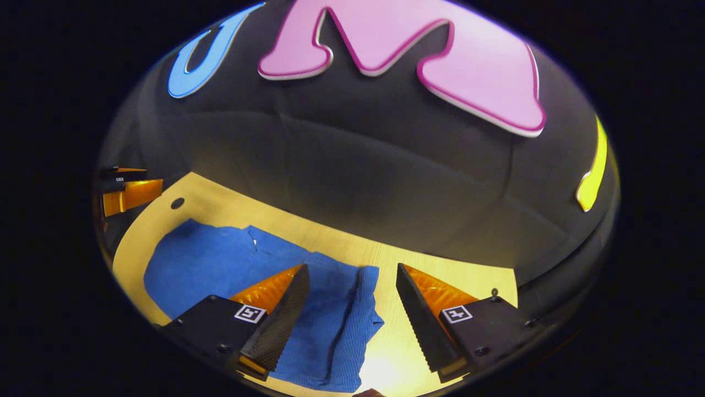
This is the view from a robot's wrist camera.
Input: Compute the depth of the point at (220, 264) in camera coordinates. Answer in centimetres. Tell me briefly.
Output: Maybe 24.7 cm.
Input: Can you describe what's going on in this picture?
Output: A gripper with two black and orange jaws is held over a blue piece of cloth lying on a pale yellowish surface. Behind it is a dark backdrop decorated with large colourful letters, including a pink M. Part of another black and orange device shows at the left edge.
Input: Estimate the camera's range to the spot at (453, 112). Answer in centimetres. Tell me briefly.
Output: About 14.1 cm from the camera.
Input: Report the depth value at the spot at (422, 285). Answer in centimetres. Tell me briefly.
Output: Its depth is about 10.5 cm.
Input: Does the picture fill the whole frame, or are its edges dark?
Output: The edges and corners are black, with the scene showing inside a rounded fisheye view.
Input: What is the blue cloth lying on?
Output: A pale yellowish board or surface
